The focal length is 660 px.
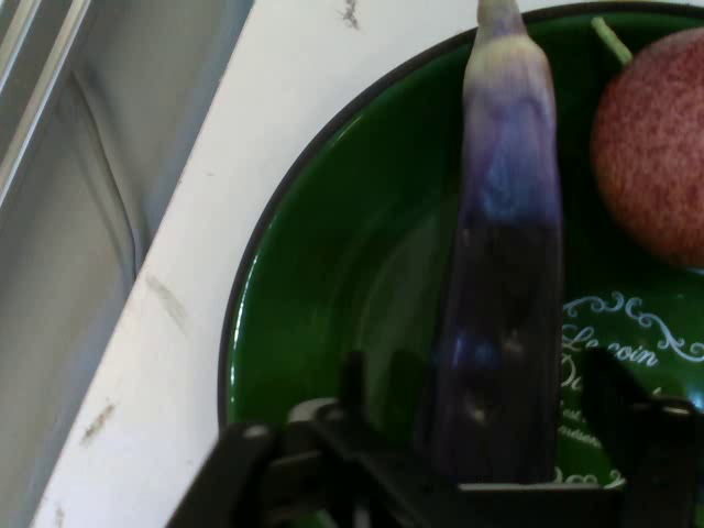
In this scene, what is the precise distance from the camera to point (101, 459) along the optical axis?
0.26 meters

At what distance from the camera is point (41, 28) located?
33.4cm

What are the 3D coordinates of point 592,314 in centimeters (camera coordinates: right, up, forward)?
(7.8, -1.7, 21.8)

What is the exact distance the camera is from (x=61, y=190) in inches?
20.25

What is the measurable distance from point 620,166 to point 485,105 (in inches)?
1.55

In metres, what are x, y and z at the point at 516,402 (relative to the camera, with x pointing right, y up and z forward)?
(0.042, -0.036, 0.174)

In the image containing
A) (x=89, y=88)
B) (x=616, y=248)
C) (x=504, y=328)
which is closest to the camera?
(x=504, y=328)

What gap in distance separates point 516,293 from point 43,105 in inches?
11.32

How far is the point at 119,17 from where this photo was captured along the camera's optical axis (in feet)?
1.59

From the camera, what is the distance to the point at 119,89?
0.52m

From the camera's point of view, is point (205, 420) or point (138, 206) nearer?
point (205, 420)

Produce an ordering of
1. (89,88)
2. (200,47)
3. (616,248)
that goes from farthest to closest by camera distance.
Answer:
(200,47)
(89,88)
(616,248)

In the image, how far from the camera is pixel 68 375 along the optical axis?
60.9 centimetres

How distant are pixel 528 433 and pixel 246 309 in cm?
9.8

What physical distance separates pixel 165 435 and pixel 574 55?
19.7cm

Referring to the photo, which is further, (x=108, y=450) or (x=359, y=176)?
(x=108, y=450)

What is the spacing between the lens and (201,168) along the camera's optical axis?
26.5cm

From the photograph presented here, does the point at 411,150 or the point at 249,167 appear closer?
the point at 411,150

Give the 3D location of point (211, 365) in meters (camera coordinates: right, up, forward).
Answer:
(-0.054, -0.039, 0.254)

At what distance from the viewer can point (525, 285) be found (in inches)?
6.92

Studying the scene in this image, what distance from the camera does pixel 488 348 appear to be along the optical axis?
176mm

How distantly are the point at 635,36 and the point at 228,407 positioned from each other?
168 millimetres

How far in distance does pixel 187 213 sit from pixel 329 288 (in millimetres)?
70
